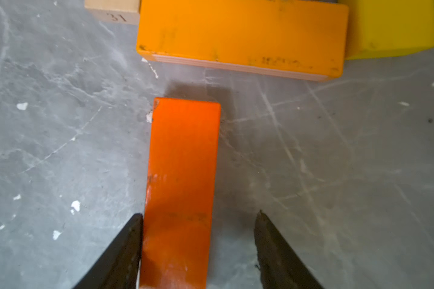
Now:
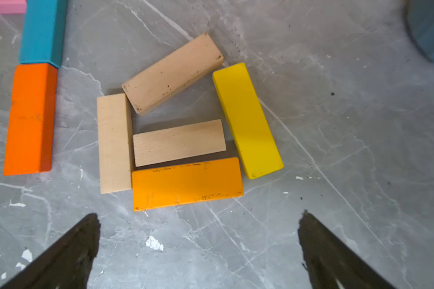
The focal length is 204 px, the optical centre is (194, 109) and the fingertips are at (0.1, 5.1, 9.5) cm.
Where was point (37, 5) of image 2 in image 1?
out of view
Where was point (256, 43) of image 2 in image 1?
out of view
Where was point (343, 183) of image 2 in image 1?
out of view
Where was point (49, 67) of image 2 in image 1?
out of view
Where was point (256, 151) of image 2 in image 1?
[392, 3]
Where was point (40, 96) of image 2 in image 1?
out of view
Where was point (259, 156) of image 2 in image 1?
[394, 14]
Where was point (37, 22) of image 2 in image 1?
out of view
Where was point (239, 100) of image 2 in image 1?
out of view
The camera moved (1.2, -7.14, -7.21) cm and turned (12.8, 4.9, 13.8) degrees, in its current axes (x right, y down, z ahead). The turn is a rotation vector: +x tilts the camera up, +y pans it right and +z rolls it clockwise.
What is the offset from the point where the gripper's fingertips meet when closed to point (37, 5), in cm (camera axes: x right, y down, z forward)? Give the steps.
Same point in image 1: out of view, so can't triangulate
Estimated depth ≈ 19.8 cm
Right of the camera ≈ -15.4 cm
Down from the camera ≈ -9.5 cm
Offset = (right, down, depth) - fingertips = (-15.4, -9.5, 19.8) - (0.1, 5.1, 9.5) = (-15.5, -14.6, 10.3) cm
If I closed now, would that point be between the fingertips? no
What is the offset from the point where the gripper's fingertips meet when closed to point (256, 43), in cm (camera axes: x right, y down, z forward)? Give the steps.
Same point in image 1: out of view, so can't triangulate
Estimated depth ≈ 21.0 cm
Right of the camera ≈ 6.3 cm
Down from the camera ≈ -6.3 cm
Offset = (right, down, depth) - fingertips = (6.3, -6.3, 21.0) - (0.1, 5.1, 9.5) = (6.2, -11.4, 11.5) cm
If I closed now, would that point be between the fingertips? no
